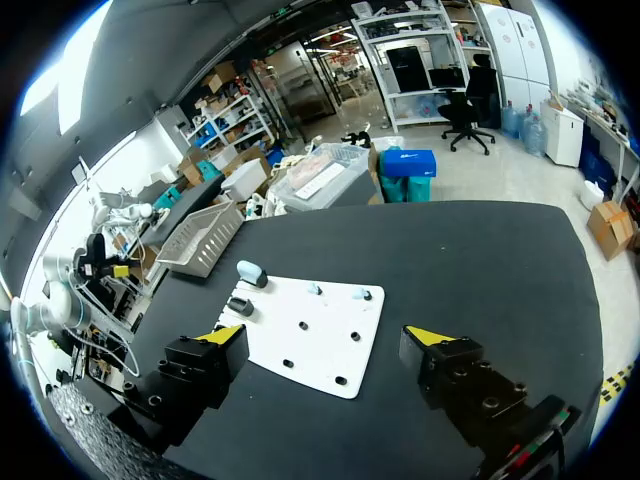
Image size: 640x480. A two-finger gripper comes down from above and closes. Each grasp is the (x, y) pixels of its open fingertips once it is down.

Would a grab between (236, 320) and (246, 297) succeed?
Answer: Yes

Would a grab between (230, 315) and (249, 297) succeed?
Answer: Yes

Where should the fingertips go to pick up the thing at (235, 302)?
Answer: [[235, 323], [253, 295]]

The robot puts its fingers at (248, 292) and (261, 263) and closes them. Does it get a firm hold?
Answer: Yes

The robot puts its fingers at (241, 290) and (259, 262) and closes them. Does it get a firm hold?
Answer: Yes

